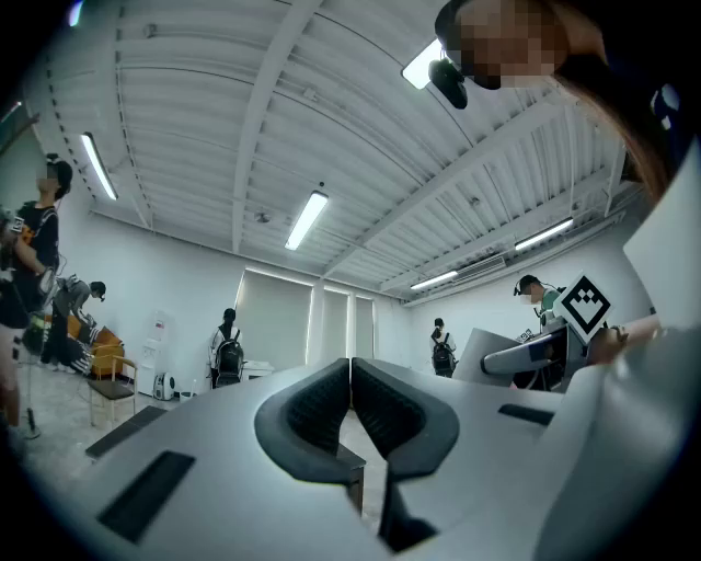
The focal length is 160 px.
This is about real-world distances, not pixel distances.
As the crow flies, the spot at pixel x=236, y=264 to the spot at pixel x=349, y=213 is 2.73 m.
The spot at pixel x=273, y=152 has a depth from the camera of 1.53 m.
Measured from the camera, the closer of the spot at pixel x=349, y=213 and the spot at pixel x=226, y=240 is the spot at pixel x=349, y=213.
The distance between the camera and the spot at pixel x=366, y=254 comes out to 3.52 m.
